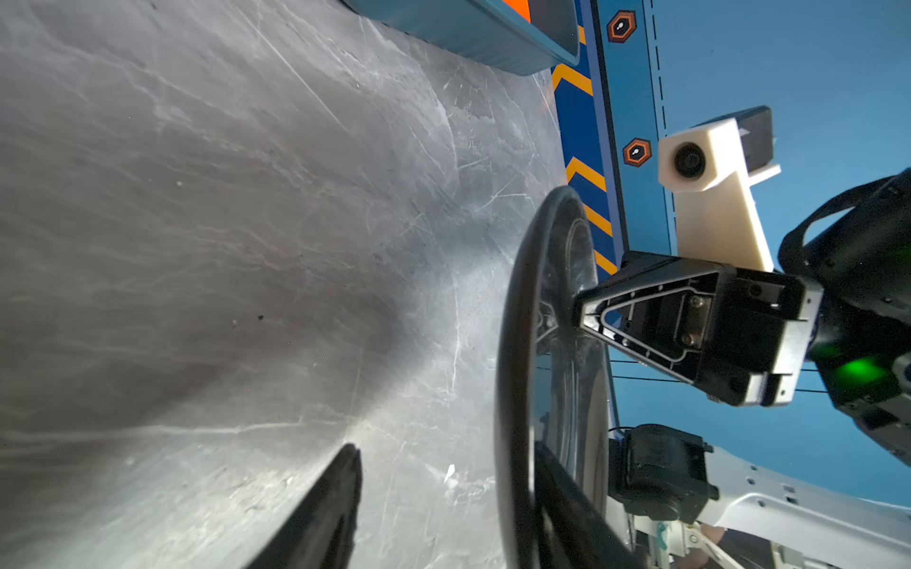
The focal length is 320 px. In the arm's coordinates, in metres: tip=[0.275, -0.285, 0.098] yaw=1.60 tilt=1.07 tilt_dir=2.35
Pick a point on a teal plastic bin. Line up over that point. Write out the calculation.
Teal plastic bin: at (478, 28)
Spot straight below the gripper: (288, 422)
Offset right in the picture ≈ 0.081 m
Offset up in the picture ≈ 0.228 m
Picture right, in the arm's axes = (cos(yaw), sin(yaw)) = (cos(1.60), sin(1.60)) = (-0.029, 1.000)
Picture up, in the arm's axes = (-sin(yaw), cos(yaw)) = (-1.000, -0.029)
Move = offset right × picture right + offset up × picture up = 0.081 × (-0.029, 1.000) + 0.228 × (-1.000, -0.029) = (-0.230, 0.074) m
Target = tip + move = (0.275, -0.285) + (-0.230, 0.074) = (0.045, -0.211) m
Distance to move = √((-0.230)² + 0.074²) = 0.242 m
Lined up before moving (within 0.02 m)? 0.242 ≥ 0.02, so no
